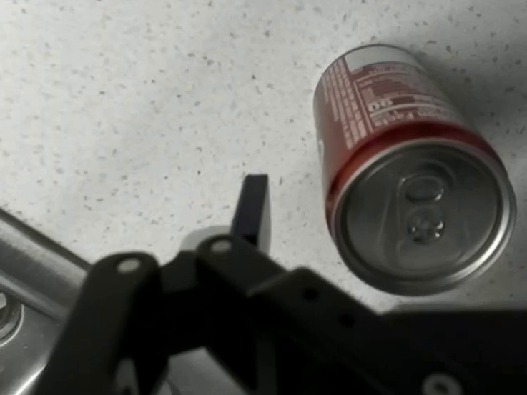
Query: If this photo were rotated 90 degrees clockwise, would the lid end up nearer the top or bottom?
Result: bottom
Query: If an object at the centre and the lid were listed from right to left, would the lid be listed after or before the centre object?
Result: before
